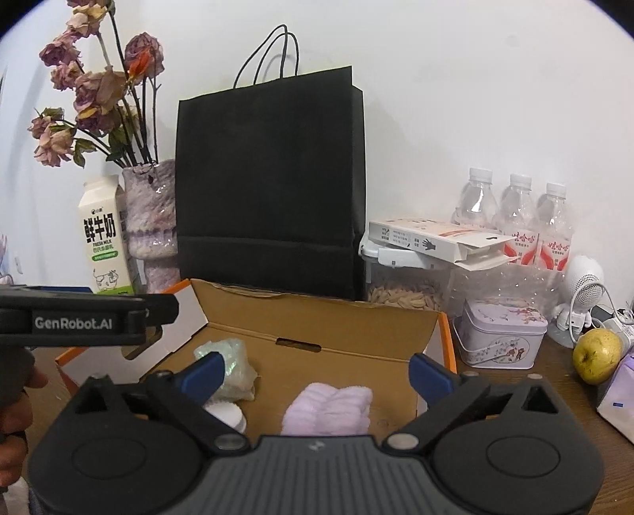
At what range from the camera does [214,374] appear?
11.2 cm

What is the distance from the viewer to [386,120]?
0.358 meters

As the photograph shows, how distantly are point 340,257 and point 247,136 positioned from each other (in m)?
0.182

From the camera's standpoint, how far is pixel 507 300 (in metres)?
0.326

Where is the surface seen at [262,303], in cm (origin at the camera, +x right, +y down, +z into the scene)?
(-6.7, 2.2, 35.5)

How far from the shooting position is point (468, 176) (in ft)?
1.162

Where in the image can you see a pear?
(596, 355)

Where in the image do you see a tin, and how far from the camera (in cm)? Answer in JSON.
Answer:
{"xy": [499, 337], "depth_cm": 28.3}

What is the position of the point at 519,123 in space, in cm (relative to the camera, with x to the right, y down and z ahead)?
(28.7, -23.1, 29.8)

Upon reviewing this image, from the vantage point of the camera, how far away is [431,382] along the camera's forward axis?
0.337 feet

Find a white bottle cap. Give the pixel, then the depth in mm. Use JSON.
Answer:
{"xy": [228, 414], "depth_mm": 234}

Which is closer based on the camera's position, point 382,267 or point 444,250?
point 444,250

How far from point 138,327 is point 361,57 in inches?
17.04

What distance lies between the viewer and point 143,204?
36.4 centimetres

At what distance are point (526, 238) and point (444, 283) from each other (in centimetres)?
14.4

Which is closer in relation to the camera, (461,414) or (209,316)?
(461,414)

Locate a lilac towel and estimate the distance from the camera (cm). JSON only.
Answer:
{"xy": [329, 408], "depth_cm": 20.1}

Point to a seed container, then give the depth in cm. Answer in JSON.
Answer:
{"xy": [404, 293], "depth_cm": 33.5}

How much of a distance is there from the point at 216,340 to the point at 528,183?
1.540 feet

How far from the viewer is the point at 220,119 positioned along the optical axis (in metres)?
0.312

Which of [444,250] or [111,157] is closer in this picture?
[444,250]

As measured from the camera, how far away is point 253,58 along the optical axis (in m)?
0.362
